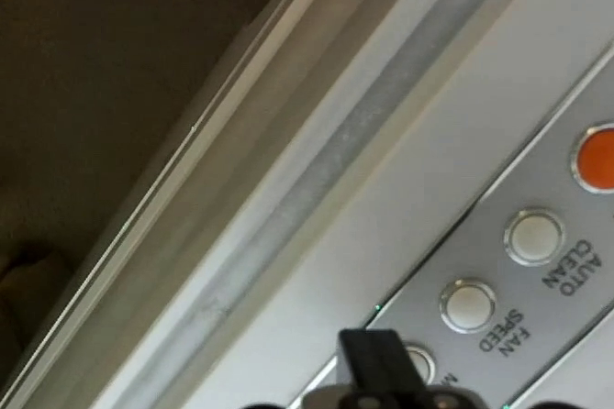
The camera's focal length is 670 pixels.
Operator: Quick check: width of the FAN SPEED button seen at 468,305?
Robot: 1.5 centimeters
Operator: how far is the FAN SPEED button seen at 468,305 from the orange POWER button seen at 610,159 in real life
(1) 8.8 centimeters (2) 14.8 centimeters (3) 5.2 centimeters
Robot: 3
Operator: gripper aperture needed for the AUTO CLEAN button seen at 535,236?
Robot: 1.6 centimeters
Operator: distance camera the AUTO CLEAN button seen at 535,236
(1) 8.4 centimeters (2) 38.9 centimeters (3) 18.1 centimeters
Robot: 3
